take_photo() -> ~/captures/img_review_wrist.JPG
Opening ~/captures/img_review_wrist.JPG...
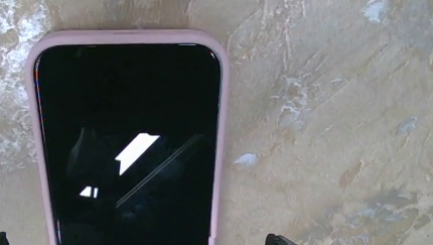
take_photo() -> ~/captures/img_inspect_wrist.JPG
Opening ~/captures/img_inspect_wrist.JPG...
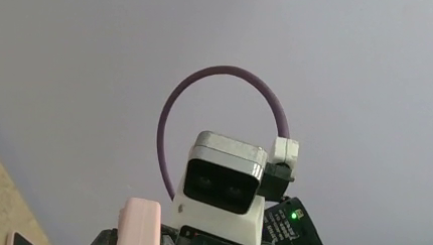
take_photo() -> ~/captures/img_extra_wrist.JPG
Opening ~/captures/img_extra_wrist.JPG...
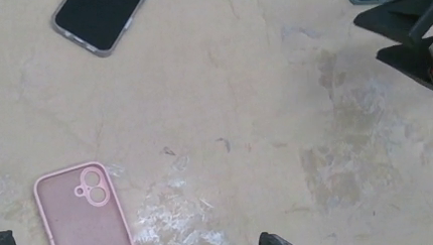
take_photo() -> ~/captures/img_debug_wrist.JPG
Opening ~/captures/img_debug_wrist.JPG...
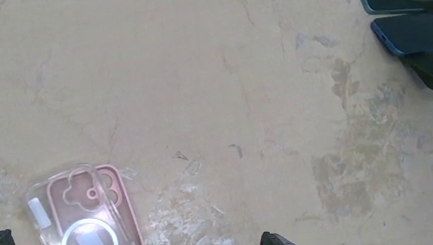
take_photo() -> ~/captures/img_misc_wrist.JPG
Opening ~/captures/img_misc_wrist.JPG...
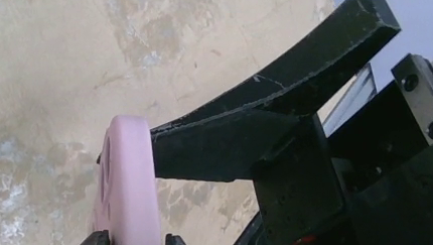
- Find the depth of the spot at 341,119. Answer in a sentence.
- Its depth is about 27.2 inches.
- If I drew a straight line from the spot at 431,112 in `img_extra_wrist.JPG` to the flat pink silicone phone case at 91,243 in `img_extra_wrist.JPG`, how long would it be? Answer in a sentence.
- It's about 20.3 inches.
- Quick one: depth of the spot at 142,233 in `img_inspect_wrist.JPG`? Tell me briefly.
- About 4.7 inches.
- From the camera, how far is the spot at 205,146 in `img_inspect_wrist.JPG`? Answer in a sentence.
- I'd estimate 9.5 inches.
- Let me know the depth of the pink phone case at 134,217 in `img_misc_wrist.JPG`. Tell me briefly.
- 4.9 inches, roughly.
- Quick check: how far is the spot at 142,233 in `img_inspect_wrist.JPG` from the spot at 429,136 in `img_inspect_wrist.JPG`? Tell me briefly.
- 29.9 inches or so.
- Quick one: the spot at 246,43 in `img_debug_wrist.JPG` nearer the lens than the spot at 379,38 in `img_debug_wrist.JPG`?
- Yes.
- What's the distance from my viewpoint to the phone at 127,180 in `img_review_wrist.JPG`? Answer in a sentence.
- I'd say 7.2 inches.
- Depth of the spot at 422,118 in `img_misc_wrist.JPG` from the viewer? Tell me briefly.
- Around 6.0 inches.
